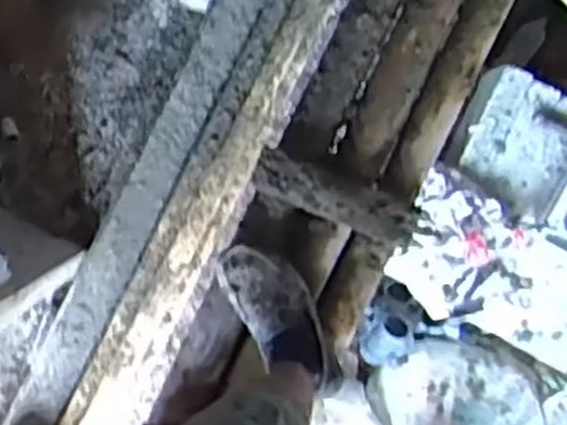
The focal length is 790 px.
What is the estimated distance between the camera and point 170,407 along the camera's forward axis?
50.40 inches

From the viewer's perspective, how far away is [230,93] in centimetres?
264.5

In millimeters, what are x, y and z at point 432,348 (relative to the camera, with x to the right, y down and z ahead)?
(472, 435, 2674)

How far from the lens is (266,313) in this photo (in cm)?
119.2

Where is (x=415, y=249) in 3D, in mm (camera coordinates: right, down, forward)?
(322, 89, 2022)

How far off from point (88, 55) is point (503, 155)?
1.44 m

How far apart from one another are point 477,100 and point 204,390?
118.6cm

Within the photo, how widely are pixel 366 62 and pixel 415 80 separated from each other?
81 millimetres

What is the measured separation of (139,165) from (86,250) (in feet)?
1.11

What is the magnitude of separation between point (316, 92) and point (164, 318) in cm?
156.8

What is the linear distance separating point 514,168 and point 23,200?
1.56m

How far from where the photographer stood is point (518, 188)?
2004mm

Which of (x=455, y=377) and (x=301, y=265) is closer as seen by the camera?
(x=301, y=265)

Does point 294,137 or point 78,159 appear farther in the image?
point 78,159

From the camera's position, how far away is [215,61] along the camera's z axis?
263.1 centimetres

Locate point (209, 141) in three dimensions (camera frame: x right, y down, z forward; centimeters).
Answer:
(-24.8, -23.8, 262.3)

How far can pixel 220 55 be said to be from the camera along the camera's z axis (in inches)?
103.90

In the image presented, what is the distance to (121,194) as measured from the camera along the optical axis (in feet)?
8.55

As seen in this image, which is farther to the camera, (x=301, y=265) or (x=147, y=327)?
(x=147, y=327)

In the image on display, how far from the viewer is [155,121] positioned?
267.2 centimetres

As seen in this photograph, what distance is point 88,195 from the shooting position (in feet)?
8.78
